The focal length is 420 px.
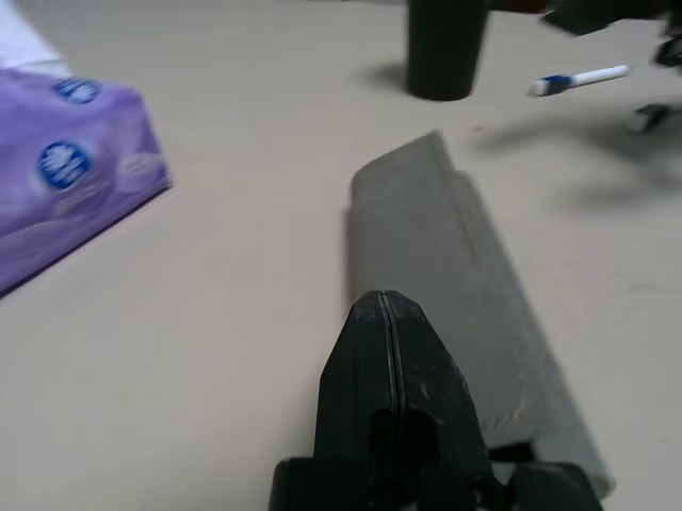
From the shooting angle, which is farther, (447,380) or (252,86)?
(252,86)

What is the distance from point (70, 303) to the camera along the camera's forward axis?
0.191 metres

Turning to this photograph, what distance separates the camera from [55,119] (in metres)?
0.199

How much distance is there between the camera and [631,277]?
188 mm

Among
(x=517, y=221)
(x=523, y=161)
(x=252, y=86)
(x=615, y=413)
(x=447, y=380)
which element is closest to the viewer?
(x=447, y=380)

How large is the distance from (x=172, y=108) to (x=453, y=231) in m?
0.312

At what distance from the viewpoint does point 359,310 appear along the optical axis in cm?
10.9

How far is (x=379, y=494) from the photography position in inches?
2.38

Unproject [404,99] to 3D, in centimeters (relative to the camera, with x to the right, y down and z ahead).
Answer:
(5.4, -13.9, 35.9)

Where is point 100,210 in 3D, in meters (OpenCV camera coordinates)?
(-0.130, -0.027, 0.224)

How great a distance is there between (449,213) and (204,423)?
0.393ft

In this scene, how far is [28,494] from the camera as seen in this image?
0.129 meters

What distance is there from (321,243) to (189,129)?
0.618ft

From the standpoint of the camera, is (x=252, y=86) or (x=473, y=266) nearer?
(x=473, y=266)

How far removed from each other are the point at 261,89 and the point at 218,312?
28.0 centimetres

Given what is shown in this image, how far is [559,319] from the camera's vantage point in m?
0.171

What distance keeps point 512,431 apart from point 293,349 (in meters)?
0.089

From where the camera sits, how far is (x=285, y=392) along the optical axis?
0.496 feet

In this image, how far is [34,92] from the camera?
0.198 m

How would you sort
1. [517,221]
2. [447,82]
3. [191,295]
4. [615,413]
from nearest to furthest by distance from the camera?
[615,413], [191,295], [517,221], [447,82]

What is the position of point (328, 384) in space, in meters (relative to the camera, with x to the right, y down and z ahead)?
(-0.003, 0.027, 0.090)

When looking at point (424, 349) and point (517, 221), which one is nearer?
point (424, 349)

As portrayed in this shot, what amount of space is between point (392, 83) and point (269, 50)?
189 mm
